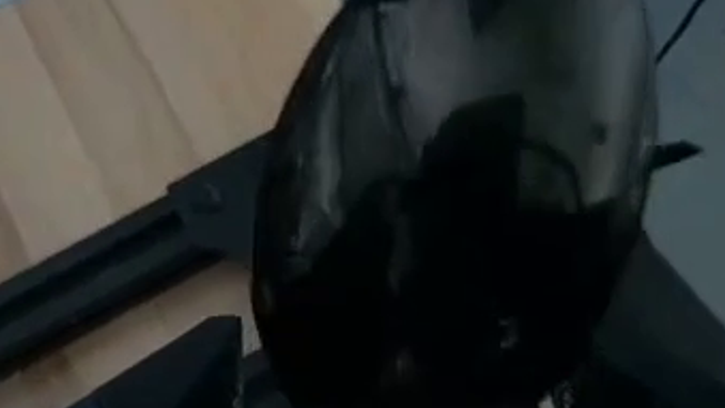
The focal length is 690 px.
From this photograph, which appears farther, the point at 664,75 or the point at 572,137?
the point at 664,75

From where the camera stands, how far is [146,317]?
206 millimetres

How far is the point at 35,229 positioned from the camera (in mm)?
222

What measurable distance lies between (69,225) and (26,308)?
0.108 feet

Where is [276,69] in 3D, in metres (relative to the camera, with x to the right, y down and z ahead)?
(-0.030, -0.047, 0.241)

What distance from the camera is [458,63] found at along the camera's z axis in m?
0.076

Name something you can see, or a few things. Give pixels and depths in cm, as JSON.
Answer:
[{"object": "bowl", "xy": [467, 116], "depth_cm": 7.5}, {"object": "dark spoon", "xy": [456, 159], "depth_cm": 7.6}]

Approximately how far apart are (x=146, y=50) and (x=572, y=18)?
7.91 inches

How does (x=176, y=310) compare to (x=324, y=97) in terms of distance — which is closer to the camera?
(x=324, y=97)

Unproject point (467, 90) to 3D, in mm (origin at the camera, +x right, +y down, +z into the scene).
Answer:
(11, -12, 75)

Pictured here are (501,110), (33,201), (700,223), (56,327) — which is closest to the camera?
(501,110)

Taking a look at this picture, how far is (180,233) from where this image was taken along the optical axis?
20.3 centimetres

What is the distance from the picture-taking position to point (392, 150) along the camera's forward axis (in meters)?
0.078

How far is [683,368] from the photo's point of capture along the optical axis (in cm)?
8.5

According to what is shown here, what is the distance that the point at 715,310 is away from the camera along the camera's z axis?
3.273ft

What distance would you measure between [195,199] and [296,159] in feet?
0.388

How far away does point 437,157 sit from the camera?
0.077 metres

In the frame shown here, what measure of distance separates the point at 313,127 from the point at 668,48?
1221 mm
